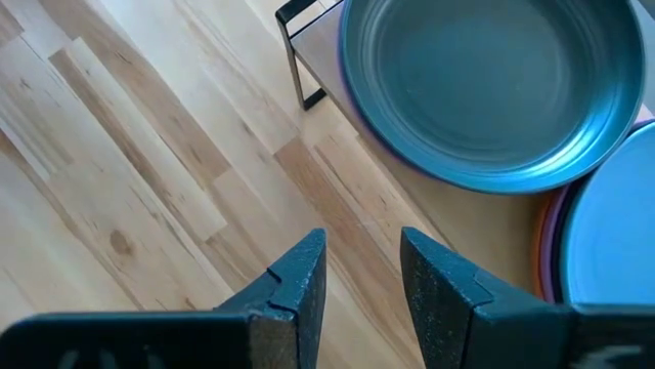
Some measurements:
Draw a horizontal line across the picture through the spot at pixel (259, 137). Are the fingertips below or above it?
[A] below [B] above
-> A
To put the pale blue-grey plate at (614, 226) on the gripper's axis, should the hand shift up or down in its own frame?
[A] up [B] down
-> B
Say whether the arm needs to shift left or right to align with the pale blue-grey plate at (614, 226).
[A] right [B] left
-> A
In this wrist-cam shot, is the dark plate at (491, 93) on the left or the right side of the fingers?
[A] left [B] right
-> B
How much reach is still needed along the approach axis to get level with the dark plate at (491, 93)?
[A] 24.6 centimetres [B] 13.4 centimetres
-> B
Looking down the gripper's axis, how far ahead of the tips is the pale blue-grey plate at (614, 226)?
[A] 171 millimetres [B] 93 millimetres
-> B
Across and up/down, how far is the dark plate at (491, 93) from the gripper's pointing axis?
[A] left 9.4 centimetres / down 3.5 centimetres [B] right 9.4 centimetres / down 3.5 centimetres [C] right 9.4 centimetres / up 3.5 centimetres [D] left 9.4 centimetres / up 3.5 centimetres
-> C
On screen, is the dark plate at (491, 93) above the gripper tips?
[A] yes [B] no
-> A
